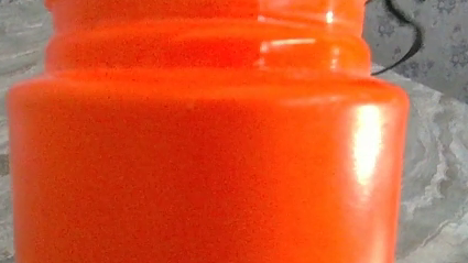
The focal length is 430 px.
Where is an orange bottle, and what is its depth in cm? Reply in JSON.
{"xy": [207, 139], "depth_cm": 4.4}
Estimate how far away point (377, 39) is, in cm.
68.7
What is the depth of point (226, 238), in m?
0.046
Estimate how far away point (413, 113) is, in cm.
56.7
